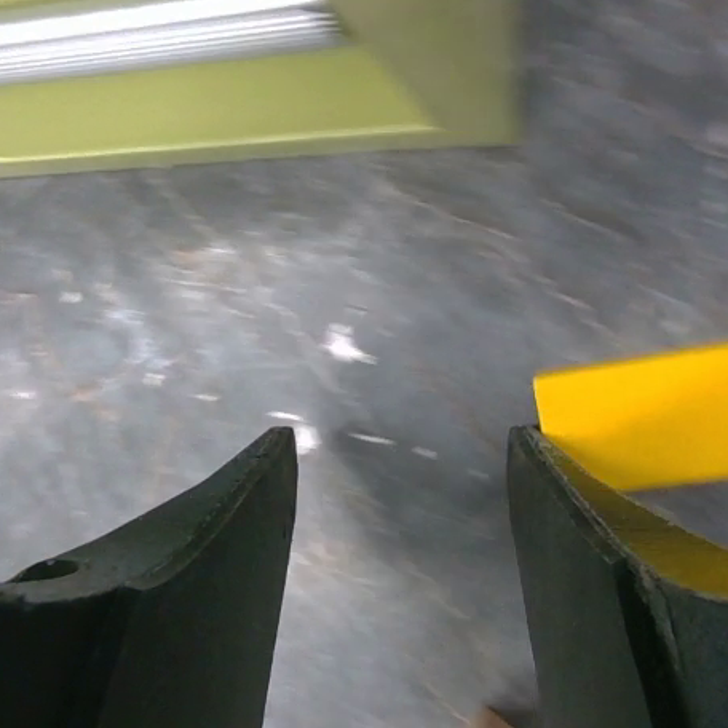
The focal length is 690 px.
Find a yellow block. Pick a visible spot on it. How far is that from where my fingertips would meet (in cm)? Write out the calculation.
Where the fingertips would meet: at (401, 441), depth ≈ 15.0 cm
Yellow block: at (682, 417), depth ≈ 14.0 cm
Forward = object depth - fingertip depth = 14.0 - 15.0 = -1.0 cm
Right of the fingertips ≈ 5.7 cm
Down from the fingertips ≈ -0.6 cm
Distance = √(forward² + right² + down²) = √((-1.0)² + 5.7² + (-0.6)²) = 5.8 cm
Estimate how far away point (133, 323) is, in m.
0.175
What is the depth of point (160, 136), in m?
0.149
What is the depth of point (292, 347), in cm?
16.5
